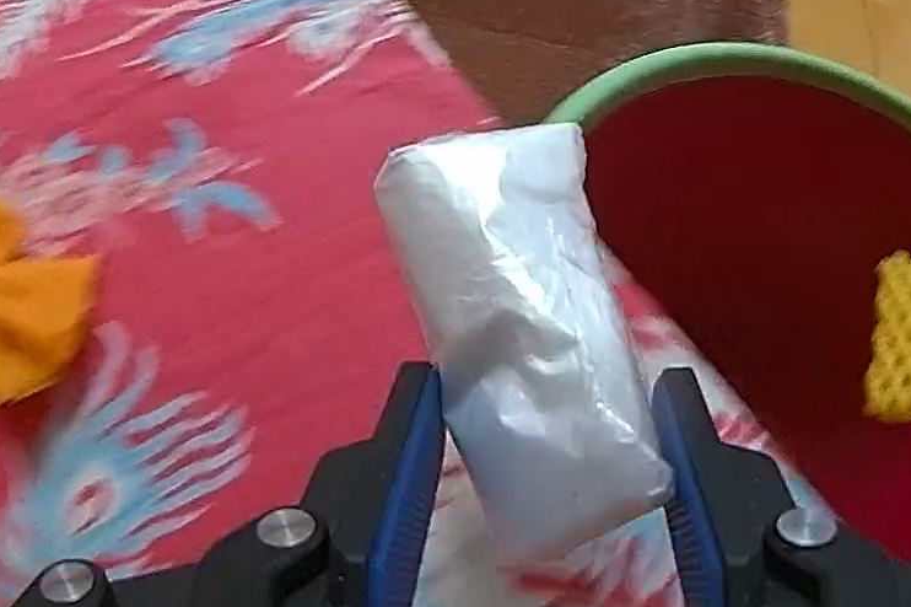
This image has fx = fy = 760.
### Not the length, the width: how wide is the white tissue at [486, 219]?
1.2 in.

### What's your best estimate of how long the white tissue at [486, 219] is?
2.7 in.

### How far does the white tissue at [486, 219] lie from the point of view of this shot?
4.6 in.

